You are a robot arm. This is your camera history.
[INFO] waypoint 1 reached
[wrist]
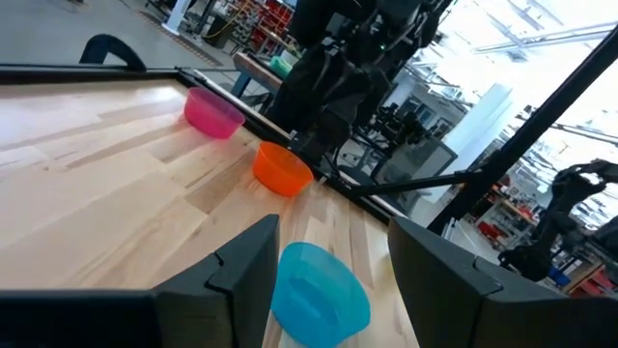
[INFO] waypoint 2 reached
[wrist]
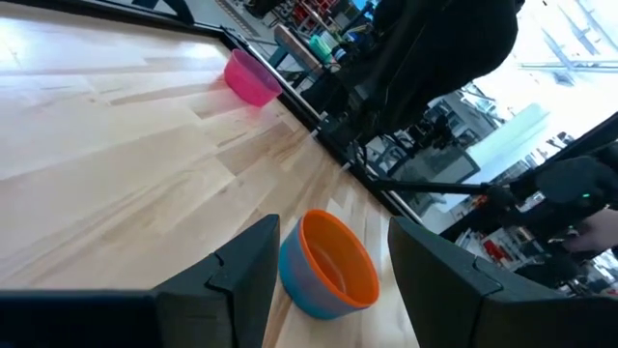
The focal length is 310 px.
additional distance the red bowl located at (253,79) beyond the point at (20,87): 0.3 meters.
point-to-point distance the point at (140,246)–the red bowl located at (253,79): 0.4 meters.
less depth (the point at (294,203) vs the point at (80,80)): The point at (80,80).
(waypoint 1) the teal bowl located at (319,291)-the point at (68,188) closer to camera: The point at (68,188).
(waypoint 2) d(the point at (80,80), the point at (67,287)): 0.2 meters.
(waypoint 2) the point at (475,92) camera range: 4.5 meters.
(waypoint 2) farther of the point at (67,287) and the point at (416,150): The point at (416,150).
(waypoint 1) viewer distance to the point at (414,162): 2.7 meters.
